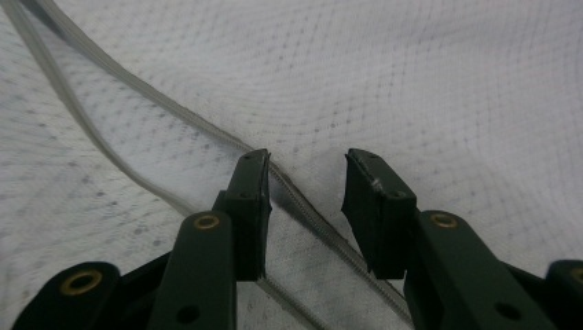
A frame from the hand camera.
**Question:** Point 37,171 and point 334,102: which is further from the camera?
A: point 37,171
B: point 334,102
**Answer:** B

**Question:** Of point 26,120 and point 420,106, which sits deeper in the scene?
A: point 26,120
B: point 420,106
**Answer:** B

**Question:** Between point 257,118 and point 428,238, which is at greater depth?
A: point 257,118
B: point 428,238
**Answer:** A

